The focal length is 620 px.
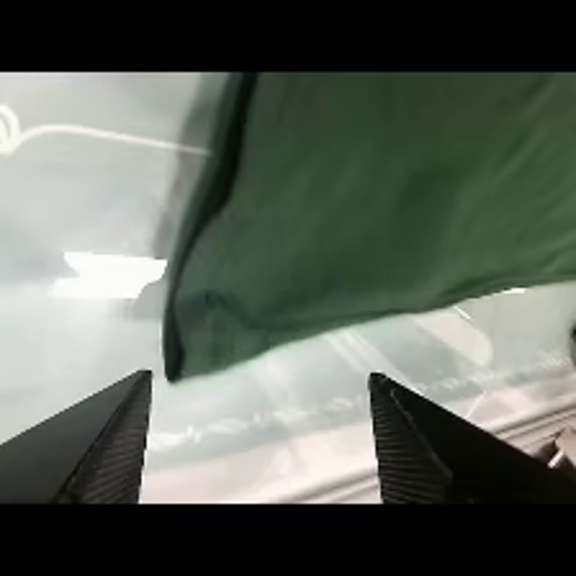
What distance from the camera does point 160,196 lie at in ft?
0.554

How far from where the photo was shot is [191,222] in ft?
0.590

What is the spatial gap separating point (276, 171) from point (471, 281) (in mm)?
157

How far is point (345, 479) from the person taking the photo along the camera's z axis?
0.372 meters

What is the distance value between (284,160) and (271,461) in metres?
0.165

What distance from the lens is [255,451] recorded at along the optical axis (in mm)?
285

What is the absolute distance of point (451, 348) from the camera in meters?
0.345

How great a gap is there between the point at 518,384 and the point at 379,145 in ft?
1.006

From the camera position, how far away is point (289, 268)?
22.0 cm

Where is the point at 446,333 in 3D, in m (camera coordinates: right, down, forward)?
(0.095, 0.019, 0.329)

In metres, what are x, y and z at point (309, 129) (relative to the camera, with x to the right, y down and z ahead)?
(0.012, -0.051, 0.187)

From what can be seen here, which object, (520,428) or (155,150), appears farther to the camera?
(520,428)

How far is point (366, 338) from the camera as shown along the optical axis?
0.282m

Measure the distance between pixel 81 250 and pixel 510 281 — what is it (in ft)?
0.814

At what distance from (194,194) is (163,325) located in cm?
4.7

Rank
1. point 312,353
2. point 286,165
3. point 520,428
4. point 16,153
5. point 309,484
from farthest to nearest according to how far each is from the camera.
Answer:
point 520,428, point 309,484, point 312,353, point 286,165, point 16,153

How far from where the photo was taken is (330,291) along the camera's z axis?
9.51 inches

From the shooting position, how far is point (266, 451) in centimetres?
29.1

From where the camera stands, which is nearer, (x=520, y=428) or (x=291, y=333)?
(x=291, y=333)

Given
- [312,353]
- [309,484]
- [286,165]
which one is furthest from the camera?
[309,484]

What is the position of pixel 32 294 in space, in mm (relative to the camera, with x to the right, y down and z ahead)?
(-63, -1, 164)

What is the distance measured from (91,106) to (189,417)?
0.132m

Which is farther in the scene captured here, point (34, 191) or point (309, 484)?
point (309, 484)
